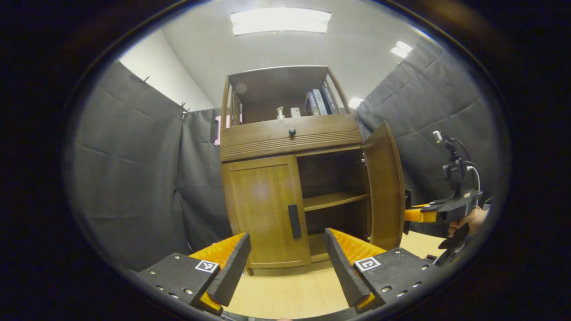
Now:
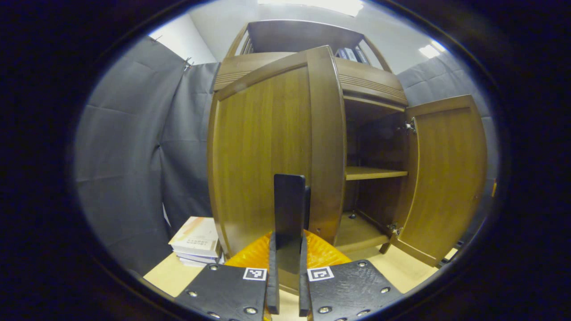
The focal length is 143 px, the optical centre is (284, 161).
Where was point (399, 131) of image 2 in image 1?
[358, 164]
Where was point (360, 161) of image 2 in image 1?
[341, 187]
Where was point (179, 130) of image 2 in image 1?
[190, 176]
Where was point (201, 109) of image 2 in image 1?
[207, 157]
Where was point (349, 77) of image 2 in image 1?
[309, 136]
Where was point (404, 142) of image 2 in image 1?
[361, 172]
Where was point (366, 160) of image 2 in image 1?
[344, 186]
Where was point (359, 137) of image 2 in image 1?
[337, 168]
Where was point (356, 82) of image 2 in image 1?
[314, 139]
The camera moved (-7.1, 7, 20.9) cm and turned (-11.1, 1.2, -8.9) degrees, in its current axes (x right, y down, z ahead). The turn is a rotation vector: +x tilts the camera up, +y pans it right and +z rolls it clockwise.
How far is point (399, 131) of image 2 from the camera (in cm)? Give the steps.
Same point in image 1: (358, 164)
Lens distortion: too large to triangulate
Estimated depth ≈ 35.9 cm
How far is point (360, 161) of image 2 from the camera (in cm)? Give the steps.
Same point in image 1: (341, 187)
Lens distortion: too large to triangulate
Estimated depth ≈ 65.9 cm
